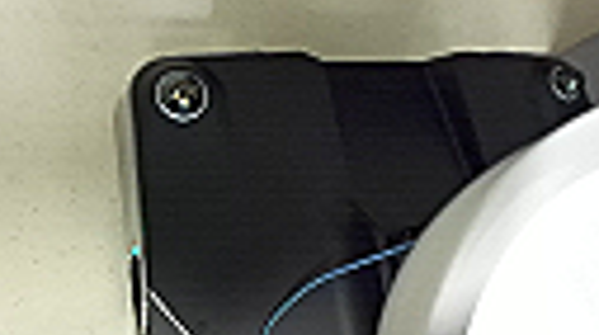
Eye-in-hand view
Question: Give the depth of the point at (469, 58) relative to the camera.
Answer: 0.600m

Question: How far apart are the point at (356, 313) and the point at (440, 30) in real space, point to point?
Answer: 0.754m

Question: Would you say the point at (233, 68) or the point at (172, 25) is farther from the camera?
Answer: the point at (172, 25)

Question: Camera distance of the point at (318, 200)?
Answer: 0.459m

